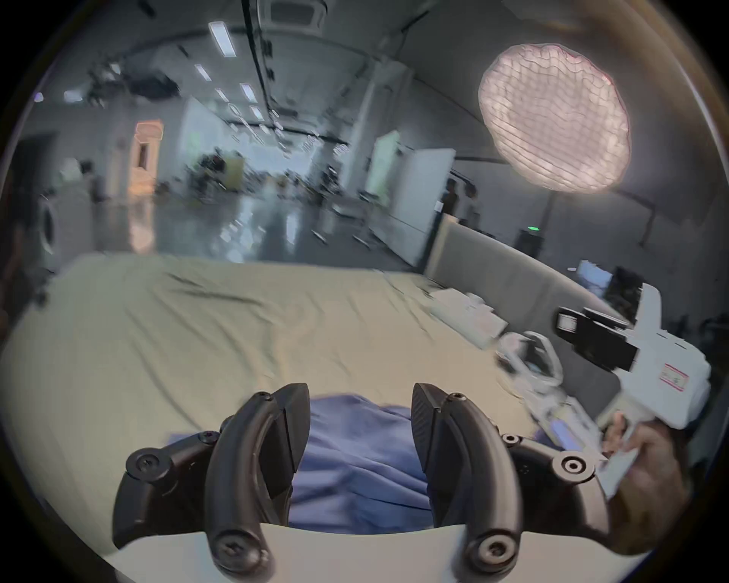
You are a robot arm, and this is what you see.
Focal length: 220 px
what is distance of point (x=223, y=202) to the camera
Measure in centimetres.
444.2 centimetres.
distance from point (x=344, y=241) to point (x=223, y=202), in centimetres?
365.9 centimetres.
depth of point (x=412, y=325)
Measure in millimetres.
722 millimetres.
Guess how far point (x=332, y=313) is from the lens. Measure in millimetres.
664 millimetres.
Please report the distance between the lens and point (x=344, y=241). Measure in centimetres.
358.4 centimetres.
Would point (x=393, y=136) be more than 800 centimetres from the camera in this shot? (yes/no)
No.
